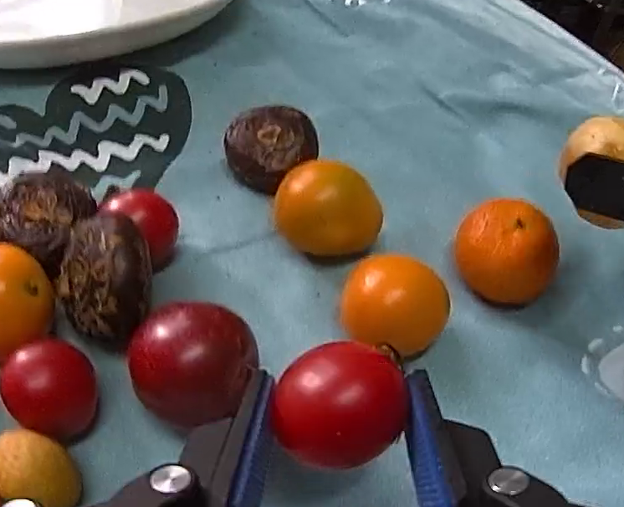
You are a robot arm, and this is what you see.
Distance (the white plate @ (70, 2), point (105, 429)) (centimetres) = 31
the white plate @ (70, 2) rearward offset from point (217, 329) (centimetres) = 17
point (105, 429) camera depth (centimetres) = 15
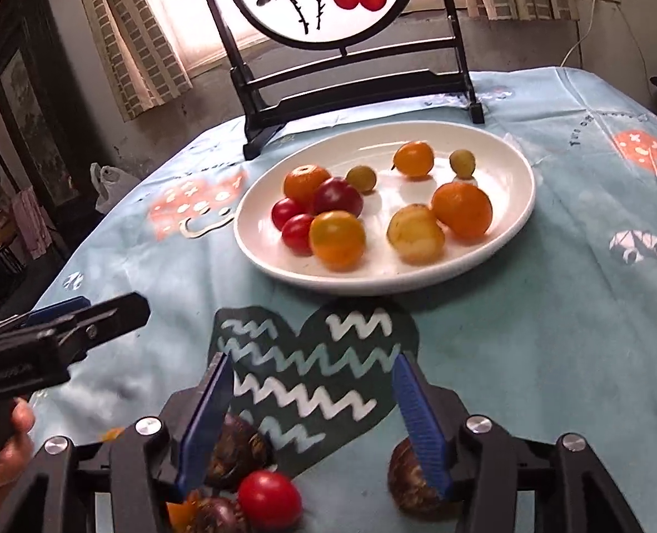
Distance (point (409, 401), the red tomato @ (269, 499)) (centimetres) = 8
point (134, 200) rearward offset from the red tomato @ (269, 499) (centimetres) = 38
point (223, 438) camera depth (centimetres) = 15
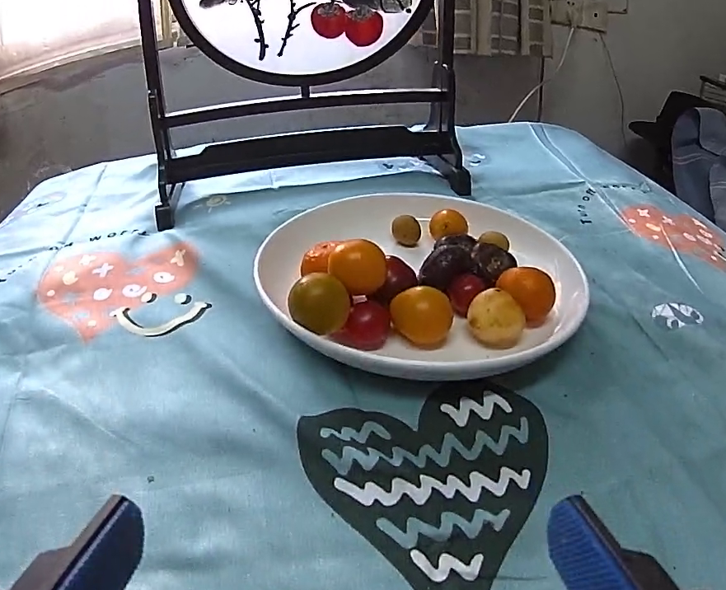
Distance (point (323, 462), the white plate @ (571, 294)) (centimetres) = 23
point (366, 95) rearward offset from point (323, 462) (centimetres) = 31
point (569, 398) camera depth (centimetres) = 30
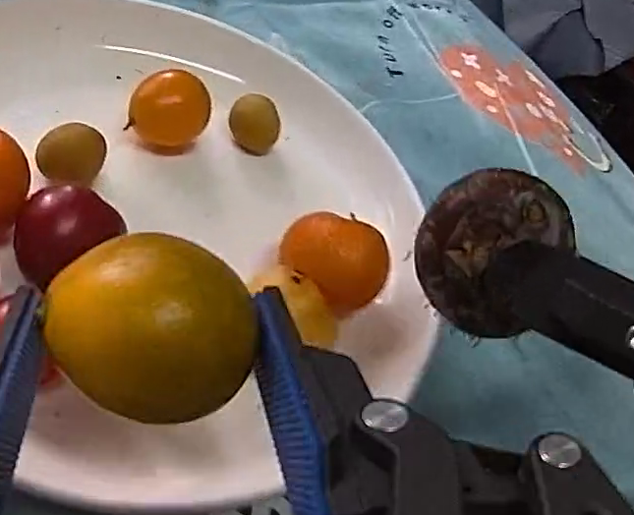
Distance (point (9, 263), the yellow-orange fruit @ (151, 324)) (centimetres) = 12
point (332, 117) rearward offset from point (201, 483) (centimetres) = 14
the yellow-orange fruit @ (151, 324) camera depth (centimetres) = 10
